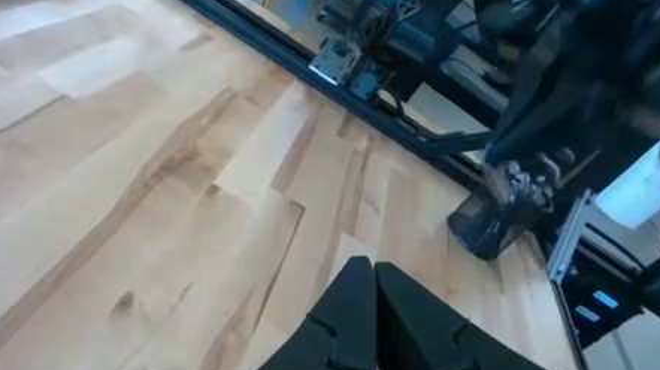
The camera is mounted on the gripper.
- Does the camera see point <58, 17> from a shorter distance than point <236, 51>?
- yes
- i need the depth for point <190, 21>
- 649 mm
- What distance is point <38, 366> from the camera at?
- 250 mm
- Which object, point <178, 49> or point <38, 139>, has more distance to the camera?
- point <178, 49>
